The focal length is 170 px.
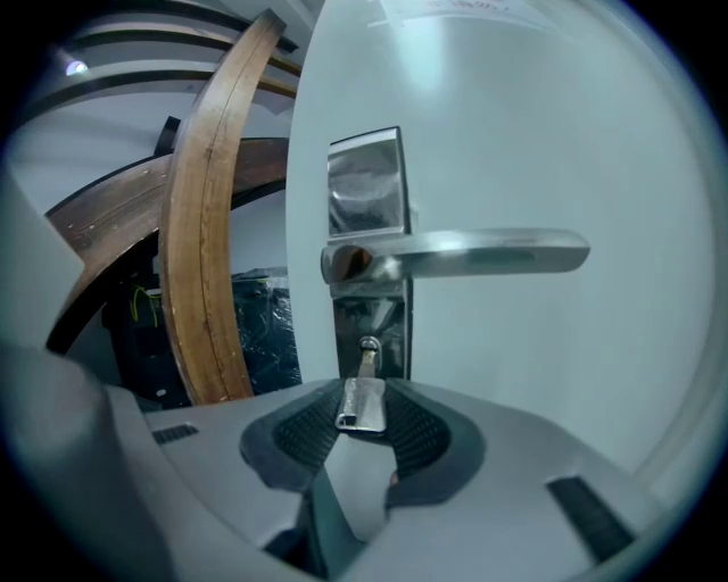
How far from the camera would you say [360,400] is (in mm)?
95

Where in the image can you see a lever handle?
[468, 255]

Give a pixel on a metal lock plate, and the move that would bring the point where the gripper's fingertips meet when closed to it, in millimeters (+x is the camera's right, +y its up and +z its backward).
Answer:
[366,193], offset (8, 133, -20)

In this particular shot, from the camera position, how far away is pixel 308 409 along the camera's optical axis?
0.07m

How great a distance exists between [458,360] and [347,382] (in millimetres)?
90

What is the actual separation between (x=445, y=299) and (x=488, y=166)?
111 millimetres

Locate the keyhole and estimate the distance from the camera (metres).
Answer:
[371,343], 0.140 metres

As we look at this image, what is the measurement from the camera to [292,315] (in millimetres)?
174

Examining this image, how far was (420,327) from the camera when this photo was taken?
0.13 m

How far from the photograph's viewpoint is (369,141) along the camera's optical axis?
12.0 cm

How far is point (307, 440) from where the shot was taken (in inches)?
2.53

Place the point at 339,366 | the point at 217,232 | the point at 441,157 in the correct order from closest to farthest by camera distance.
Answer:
the point at 441,157
the point at 339,366
the point at 217,232

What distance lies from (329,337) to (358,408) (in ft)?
0.27

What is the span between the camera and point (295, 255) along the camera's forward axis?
16.4cm

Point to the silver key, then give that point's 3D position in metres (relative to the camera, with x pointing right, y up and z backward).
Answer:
(364, 400), at (-0.001, -0.066, -0.095)

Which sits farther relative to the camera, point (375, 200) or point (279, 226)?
point (279, 226)

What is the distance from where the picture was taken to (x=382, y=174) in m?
0.12

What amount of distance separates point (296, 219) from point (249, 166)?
648 millimetres

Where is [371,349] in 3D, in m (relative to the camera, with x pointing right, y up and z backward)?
(0.005, -0.048, -0.142)

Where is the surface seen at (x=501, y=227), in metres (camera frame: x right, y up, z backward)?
(0.098, 0.047, -0.101)

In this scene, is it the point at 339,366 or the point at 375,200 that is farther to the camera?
the point at 339,366
